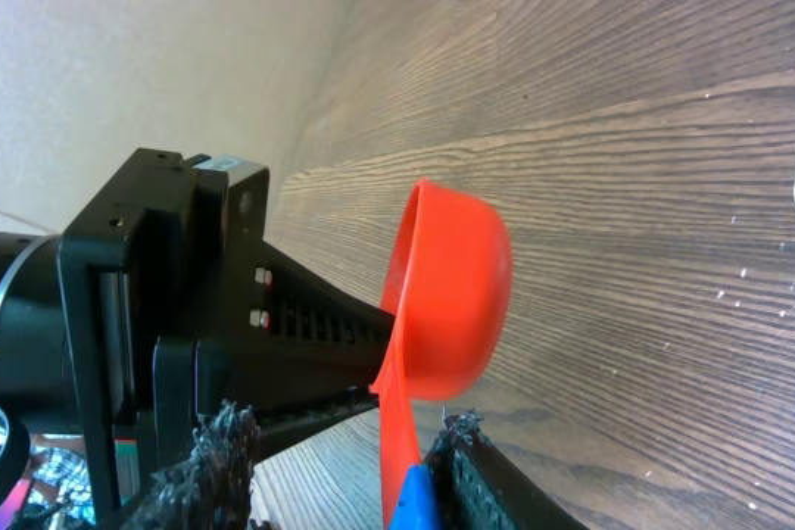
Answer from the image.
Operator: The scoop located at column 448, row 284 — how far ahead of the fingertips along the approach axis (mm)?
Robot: 45 mm
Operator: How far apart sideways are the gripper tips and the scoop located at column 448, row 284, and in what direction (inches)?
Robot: right by 1.0 in
